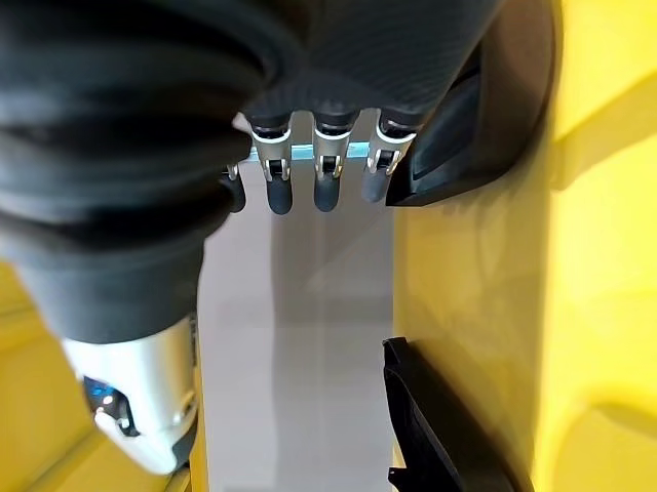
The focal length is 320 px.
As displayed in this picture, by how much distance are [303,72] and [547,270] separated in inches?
5.14

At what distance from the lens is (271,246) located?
54.7cm

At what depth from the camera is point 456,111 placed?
0.175 meters

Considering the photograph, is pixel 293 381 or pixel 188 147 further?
pixel 293 381

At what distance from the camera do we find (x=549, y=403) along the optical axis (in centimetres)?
14.0

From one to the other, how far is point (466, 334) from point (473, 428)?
57mm

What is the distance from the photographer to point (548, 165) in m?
0.135

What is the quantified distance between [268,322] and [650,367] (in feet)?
1.645

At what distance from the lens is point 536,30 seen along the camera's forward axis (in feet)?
0.402

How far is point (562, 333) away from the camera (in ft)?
0.434

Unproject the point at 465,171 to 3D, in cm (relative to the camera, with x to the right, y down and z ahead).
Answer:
(6.8, -4.0, 14.5)

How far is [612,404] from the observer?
0.111 meters

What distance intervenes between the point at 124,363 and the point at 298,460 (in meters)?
0.621

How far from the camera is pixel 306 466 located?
0.585 meters

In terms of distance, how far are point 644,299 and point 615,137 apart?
0.175ft

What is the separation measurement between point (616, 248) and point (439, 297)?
0.136m

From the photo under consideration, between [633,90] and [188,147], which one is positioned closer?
[188,147]

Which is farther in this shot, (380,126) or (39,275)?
(380,126)

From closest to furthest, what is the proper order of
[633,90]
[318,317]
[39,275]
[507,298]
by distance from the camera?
[39,275], [633,90], [507,298], [318,317]

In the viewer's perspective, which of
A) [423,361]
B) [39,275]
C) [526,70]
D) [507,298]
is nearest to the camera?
[39,275]

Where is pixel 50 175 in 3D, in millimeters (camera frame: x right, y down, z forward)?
(-37, -12, 45)

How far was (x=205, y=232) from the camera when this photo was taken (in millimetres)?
61

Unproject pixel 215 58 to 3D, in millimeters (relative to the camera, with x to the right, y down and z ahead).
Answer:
(-15, -31, 49)
